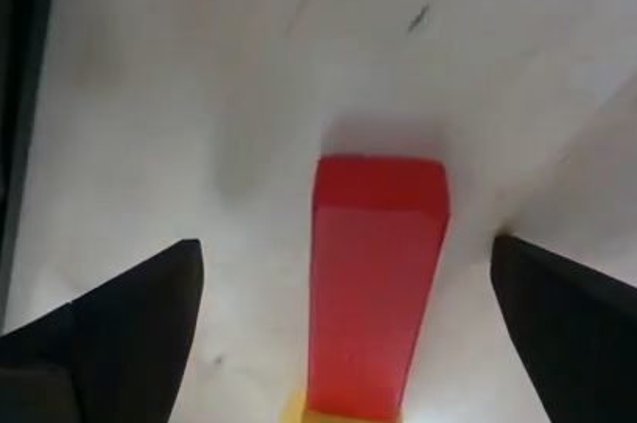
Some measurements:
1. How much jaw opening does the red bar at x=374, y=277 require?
In reality, the red bar at x=374, y=277 is 23 millimeters wide.
